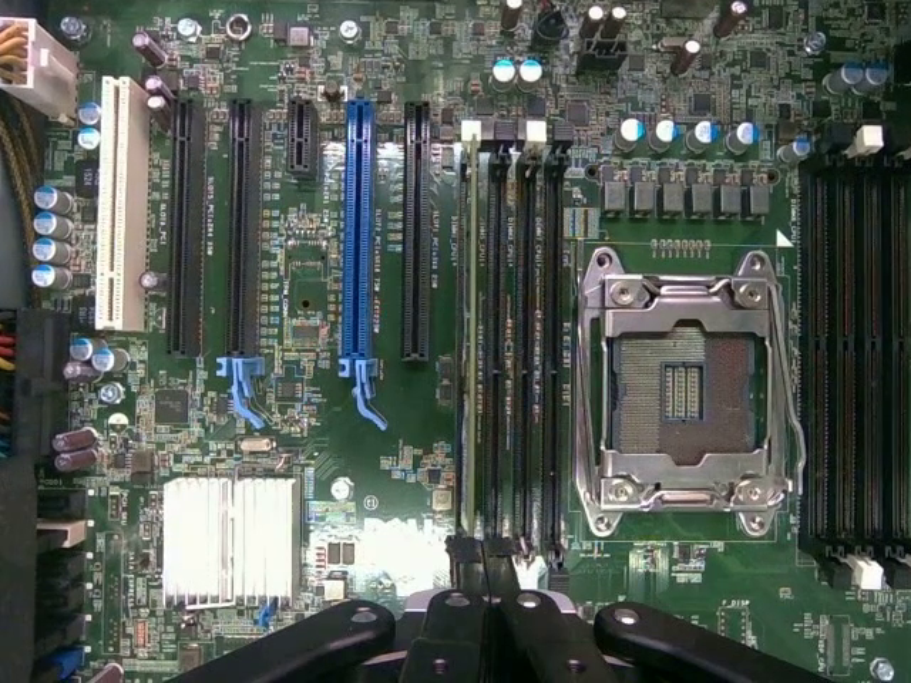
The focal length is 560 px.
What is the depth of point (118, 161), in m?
0.188
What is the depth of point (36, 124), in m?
0.197
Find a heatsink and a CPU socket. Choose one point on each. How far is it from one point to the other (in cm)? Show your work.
Heatsink: at (232, 532), depth ≈ 19.0 cm
CPU socket: at (688, 426), depth ≈ 19.9 cm
Difference across the image ≈ 16.3 cm
Depth difference = 19.9 - 19.0 = 0.9 cm
Total distance = sqrt(difference across the image^2 + depth difference^2) = sqrt(16.3^2 + 0.9^2) = 16.3 cm
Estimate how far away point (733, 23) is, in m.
0.198
